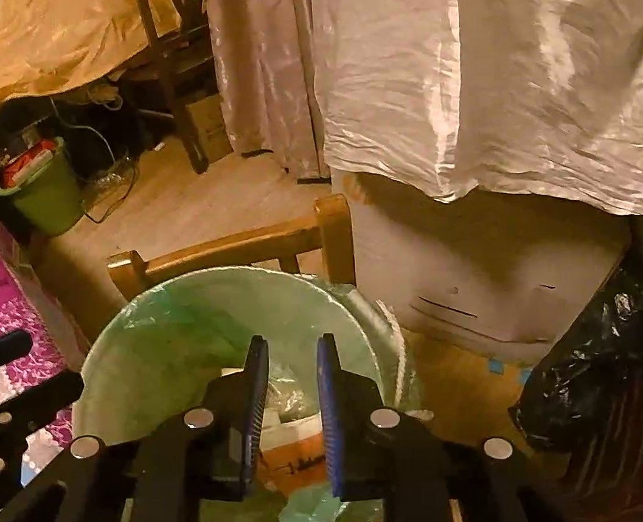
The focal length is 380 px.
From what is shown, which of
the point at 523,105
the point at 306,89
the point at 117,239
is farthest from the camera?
the point at 117,239

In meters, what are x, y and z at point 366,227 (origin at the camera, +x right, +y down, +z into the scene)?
(0.080, -0.058, 0.657)

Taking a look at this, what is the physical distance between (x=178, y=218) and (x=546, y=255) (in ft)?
3.61

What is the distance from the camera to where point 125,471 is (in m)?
0.06

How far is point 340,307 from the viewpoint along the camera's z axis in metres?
0.28

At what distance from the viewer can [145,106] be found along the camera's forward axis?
129.5cm

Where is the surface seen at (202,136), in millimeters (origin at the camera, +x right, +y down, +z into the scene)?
(-446, -471, 1311)

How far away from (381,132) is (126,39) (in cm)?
121.0

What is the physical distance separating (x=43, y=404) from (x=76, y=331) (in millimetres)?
503

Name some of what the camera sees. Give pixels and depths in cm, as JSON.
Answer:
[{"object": "black plastic bag", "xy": [590, 378], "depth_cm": 44.4}]

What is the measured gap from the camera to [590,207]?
1.353 feet

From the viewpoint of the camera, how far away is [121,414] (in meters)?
0.28

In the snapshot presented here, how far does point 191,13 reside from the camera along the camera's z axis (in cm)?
100.3

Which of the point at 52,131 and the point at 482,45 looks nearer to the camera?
the point at 482,45

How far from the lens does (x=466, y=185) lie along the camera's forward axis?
0.29 metres

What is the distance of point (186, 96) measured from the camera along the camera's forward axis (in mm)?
1201

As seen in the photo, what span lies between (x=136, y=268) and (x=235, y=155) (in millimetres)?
1161

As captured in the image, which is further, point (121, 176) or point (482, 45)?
point (121, 176)
